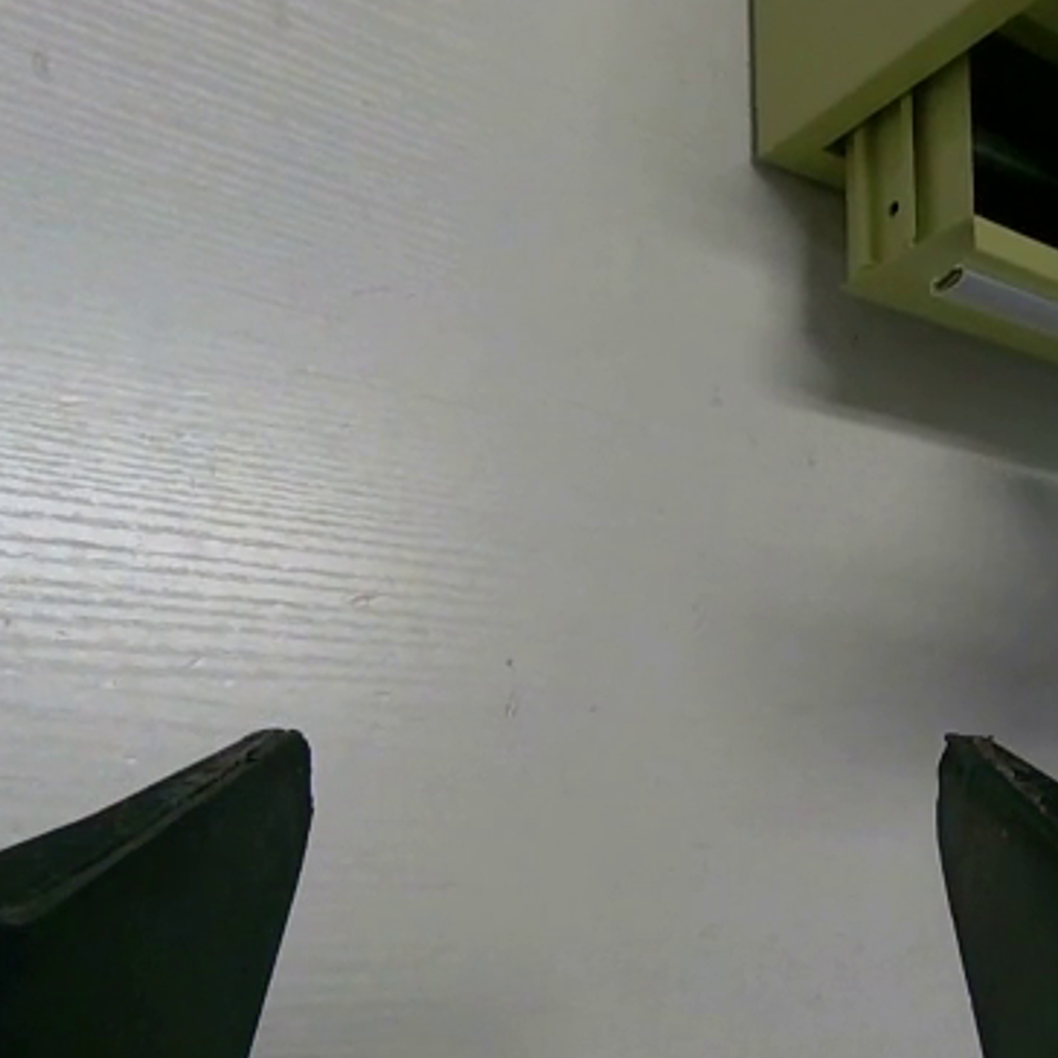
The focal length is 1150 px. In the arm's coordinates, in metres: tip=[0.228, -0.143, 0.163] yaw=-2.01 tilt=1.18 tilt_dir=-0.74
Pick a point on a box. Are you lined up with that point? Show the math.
Box: pixel (914, 10)
Where the gripper would land if lowered vertically: (266, 802)
Gap right in the image ≈ 0.140 m
Gap up in the image ≈ 0.225 m
Image right, in the arm's axes = (cos(yaw), sin(yaw)) = (cos(-2.01), sin(-2.01)) = (-0.425, -0.905)
Image up, in the arm's axes = (-sin(yaw), cos(yaw)) = (0.905, -0.425)
Move = gap right × image right + gap up × image up = 0.140 × (-0.425, -0.905) + 0.225 × (0.905, -0.425) = (0.144, -0.222) m
Goal = tip + move = (0.228, -0.143) + (0.144, -0.222) = (0.372, -0.365) m
Distance to move = √(0.144² + (-0.222)²) = 0.265 m
Lined up (within 0.02 m)? 0.265 ≥ 0.02, so no
